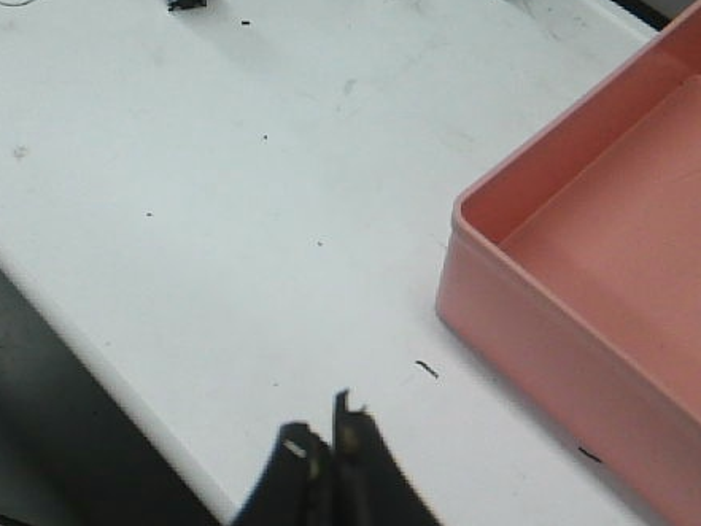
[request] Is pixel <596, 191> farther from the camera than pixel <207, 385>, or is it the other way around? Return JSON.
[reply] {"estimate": "pixel <596, 191>"}
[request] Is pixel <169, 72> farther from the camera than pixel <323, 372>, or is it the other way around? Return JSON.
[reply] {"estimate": "pixel <169, 72>"}
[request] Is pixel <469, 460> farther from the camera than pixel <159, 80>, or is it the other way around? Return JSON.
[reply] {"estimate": "pixel <159, 80>"}
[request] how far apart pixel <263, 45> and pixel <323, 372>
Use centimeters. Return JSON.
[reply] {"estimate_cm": 25.4}
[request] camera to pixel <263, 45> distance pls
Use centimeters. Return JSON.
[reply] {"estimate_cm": 55.9}
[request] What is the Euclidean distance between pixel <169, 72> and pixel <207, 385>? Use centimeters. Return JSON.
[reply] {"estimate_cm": 23.2}
